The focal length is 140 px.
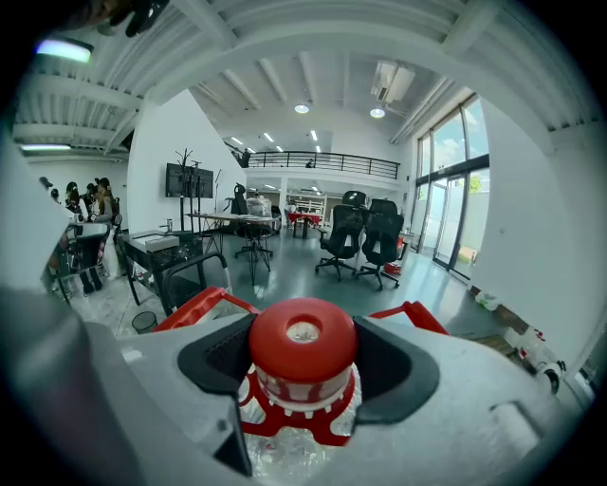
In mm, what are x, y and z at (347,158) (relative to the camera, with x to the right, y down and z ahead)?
(1919, -3908, 5776)

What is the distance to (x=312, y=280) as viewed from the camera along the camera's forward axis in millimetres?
1853

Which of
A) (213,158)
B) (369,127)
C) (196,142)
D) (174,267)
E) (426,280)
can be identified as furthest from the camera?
(369,127)

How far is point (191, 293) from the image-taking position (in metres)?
1.12

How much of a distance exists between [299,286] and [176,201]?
3105 mm

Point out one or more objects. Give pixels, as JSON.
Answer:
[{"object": "red cap", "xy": [302, 346]}]

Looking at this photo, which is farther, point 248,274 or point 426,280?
point 426,280

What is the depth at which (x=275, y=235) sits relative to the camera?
430.3 centimetres

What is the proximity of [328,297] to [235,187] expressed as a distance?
211.1cm

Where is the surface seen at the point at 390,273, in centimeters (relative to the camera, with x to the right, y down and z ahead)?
(152.1, 52.4, 232.1)

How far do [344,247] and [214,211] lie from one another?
3.51 metres

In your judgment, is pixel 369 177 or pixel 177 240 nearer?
pixel 177 240

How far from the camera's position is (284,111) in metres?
5.08

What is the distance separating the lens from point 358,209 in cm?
166.9

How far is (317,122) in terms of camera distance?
547.1cm

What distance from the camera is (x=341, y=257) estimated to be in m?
1.92

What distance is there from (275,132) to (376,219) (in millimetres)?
7101

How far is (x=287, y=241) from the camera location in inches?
147.53
